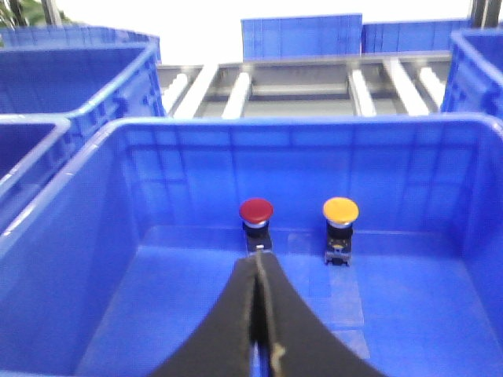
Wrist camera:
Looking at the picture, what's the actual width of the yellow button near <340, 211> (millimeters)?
about 35 millimeters
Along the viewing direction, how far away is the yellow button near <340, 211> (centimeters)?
about 38.8 centimeters
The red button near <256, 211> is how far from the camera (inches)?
about 15.6 inches
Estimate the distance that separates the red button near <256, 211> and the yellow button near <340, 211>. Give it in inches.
about 3.4 inches
